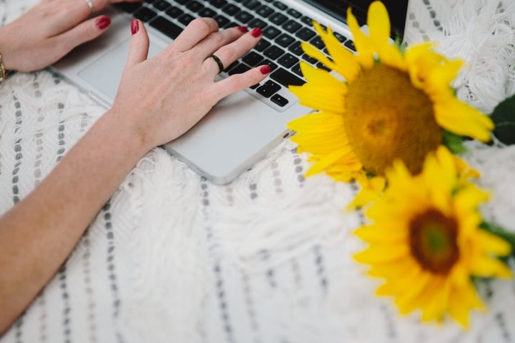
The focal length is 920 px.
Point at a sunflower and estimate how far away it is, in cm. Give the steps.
Pixel: (377, 105)
Edge pixels: (288, 125), (486, 116)
Size in the image = sqrt((486 - 288)^2 + (125 - 116)^2) = 198 px
Real size ≈ 17.5 cm
Depth = focal length * real size / size in the image = 920 * 17.5 / 198 = 81.3 cm
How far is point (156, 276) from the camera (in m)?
0.858
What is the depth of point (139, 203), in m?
0.904
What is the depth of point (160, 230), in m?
0.884
